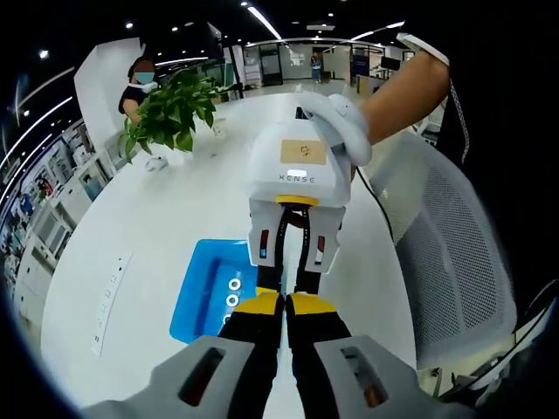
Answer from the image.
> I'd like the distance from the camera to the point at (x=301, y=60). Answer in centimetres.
459.3 centimetres
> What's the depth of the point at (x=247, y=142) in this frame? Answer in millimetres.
657 millimetres
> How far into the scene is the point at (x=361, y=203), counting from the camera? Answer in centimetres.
37.5 centimetres
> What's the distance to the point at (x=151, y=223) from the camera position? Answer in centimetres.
39.6 centimetres
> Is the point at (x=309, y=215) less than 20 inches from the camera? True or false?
true
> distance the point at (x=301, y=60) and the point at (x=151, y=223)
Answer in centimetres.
656.9 centimetres
